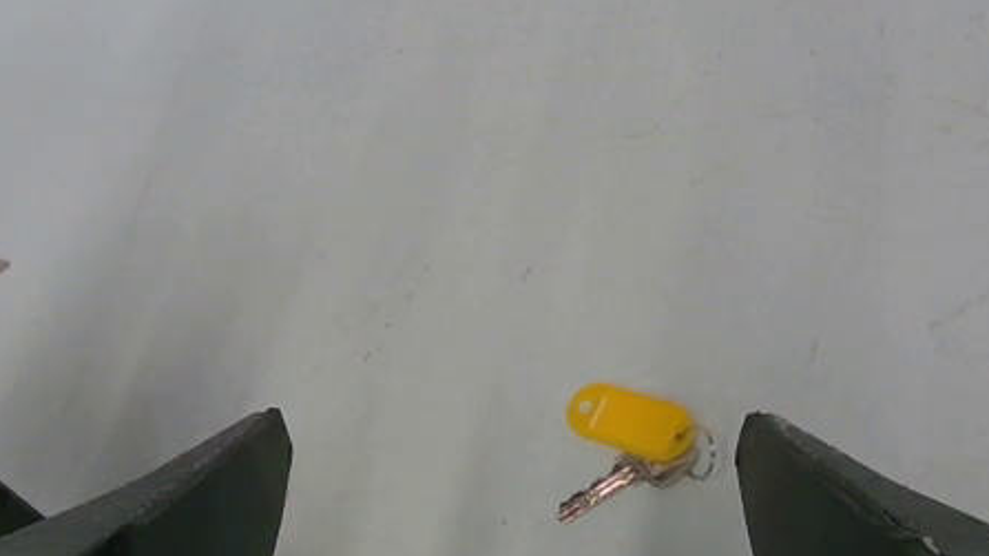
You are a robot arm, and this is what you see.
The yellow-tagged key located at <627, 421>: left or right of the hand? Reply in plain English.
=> Measured against the claw, the yellow-tagged key located at <627, 421> lies right.
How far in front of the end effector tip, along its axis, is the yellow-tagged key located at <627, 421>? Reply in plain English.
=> Moving straight along its axis, the tool tip reaches the level of the yellow-tagged key located at <627, 421> after 88 mm.
